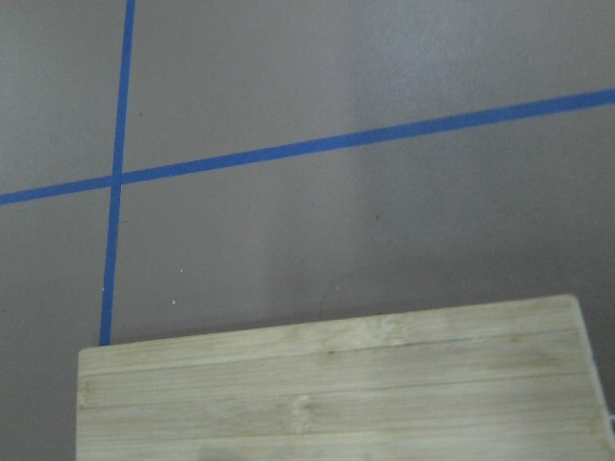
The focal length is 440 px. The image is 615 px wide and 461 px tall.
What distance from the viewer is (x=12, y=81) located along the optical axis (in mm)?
450

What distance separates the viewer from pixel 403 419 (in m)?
0.251

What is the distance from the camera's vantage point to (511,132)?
286 mm

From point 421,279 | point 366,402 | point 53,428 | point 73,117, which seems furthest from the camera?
point 73,117

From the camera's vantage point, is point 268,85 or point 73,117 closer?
point 268,85

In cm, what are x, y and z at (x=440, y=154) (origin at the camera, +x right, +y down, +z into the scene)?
(8.9, -5.0, 29.7)

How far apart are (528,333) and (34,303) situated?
378 mm

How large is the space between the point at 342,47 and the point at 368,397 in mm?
251

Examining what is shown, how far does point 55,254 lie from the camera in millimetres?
381

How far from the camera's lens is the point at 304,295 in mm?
304

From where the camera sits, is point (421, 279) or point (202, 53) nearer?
point (421, 279)

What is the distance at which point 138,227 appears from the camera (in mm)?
360

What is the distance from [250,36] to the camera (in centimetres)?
36.9

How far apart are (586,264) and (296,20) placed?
275mm

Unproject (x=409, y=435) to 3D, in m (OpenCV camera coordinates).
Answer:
(0.057, 0.116, 0.248)

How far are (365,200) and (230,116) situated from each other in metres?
0.134

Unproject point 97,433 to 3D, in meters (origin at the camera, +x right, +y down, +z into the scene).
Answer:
(-0.147, 0.144, 0.310)

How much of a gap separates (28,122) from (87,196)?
0.119 meters

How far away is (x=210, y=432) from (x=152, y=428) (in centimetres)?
4.4

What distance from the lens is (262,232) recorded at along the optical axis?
0.325m

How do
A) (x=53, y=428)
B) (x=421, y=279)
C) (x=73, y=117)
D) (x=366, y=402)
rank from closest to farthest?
1. (x=366, y=402)
2. (x=421, y=279)
3. (x=53, y=428)
4. (x=73, y=117)

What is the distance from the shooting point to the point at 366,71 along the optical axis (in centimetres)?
32.8

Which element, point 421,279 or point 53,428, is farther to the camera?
point 53,428
